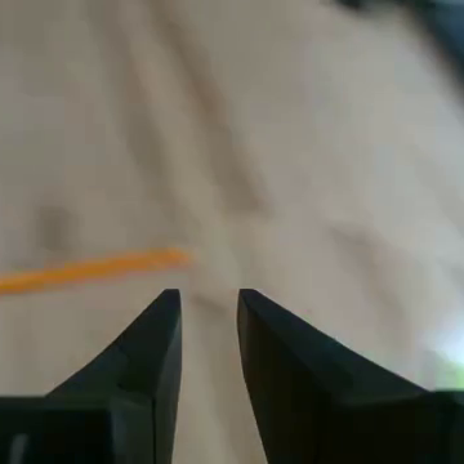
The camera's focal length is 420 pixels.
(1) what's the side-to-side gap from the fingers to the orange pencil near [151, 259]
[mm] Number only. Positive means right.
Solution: -27
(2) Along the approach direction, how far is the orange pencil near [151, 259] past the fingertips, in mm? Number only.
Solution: 137
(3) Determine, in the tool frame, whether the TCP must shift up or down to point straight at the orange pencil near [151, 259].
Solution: down
